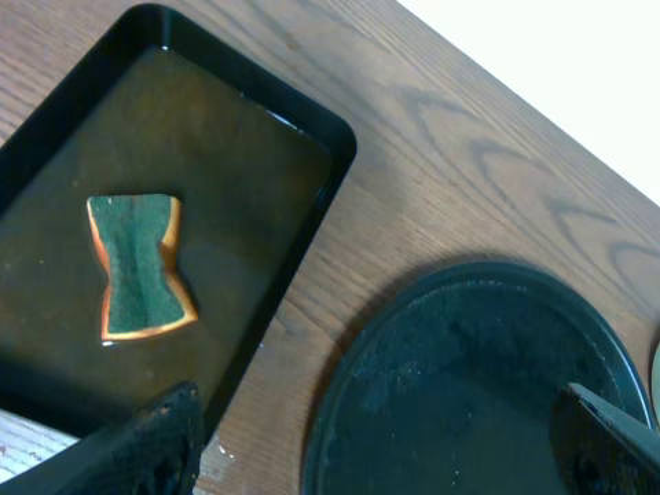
Depth of the green-and-orange sponge at (x=140, y=266) from the viewer? Reply in plain English. -> Maybe 11.6 inches.
Quick one: depth of pixel (x=121, y=222)? Reply in plain English. -> I'd say 11.7 inches.
Along the viewing direction, how far away is pixel (x=315, y=238)? Reply in plain English. -> 14.6 inches.
Estimate the distance between the camera and pixel (x=349, y=195). Reply in plain English. -> It's roughly 15.4 inches from the lens.
Am I right that pixel (x=469, y=92) is closer to the camera than pixel (x=642, y=30), or not? Answer yes or no. -> no
From the camera, how far is pixel (x=209, y=294)? Reply in plain English. -> 13.1 inches, roughly.
What's the camera's distance to pixel (x=270, y=66)? Reply in plain English. -> 15.5 inches, roughly.
